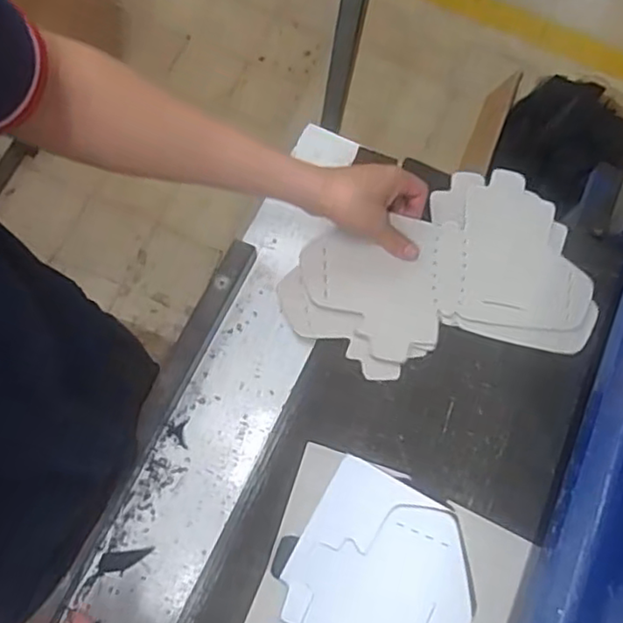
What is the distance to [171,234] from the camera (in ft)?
5.653

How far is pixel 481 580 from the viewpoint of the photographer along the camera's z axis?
56.1 cm

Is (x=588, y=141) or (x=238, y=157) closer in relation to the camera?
(x=238, y=157)

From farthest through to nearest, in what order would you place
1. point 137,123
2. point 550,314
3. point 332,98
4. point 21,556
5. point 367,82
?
point 367,82, point 332,98, point 550,314, point 137,123, point 21,556

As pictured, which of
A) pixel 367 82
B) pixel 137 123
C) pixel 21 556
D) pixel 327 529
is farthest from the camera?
pixel 367 82

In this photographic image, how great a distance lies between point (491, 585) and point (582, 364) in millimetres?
232

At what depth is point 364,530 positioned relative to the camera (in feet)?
1.857

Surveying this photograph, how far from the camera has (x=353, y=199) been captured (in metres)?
0.587

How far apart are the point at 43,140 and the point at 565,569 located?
0.490 m

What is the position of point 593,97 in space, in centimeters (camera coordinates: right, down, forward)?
(64.9, -49.2, 145.4)

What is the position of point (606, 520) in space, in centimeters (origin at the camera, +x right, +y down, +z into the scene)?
(20.5, 14.5, 43.8)

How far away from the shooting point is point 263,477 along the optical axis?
0.583 meters

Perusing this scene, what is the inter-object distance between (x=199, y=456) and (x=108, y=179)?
4.165 ft

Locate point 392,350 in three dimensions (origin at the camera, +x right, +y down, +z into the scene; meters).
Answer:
(0.079, 0.038, 0.621)

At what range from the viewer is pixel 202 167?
0.519 m

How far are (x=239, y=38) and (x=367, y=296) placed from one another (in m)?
1.568

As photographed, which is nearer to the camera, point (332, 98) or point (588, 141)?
point (332, 98)

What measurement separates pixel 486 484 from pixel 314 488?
0.530 feet

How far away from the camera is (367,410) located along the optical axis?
1.978ft

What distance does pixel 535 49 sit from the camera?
6.428 feet

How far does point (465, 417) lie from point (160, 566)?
315 millimetres

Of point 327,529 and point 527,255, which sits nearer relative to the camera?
point 327,529

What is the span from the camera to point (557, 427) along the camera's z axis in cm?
61.7
